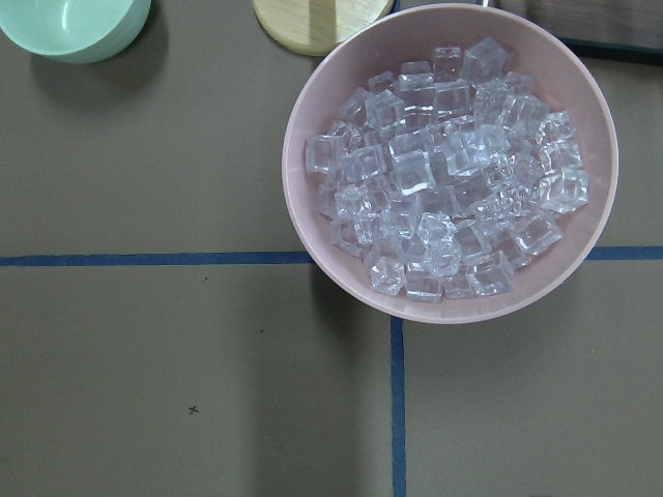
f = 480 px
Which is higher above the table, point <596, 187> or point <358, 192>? point <596, 187>
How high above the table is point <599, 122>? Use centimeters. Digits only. 8.8
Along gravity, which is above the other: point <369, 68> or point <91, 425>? point <369, 68>
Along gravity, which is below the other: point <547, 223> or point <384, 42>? point <547, 223>
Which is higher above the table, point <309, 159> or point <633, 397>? point <309, 159>
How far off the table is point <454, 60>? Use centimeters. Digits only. 6.7
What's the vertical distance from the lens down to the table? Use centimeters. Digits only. 39.1
